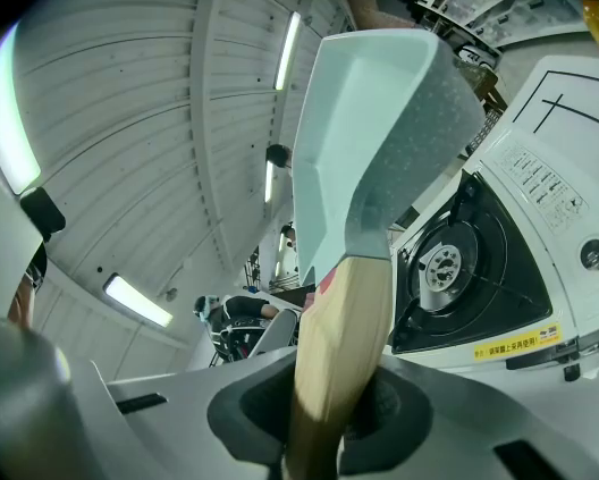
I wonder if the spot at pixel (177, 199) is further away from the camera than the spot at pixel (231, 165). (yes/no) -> No
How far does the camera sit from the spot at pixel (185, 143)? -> 6.1 feet
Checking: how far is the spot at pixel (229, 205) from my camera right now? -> 11.3 feet
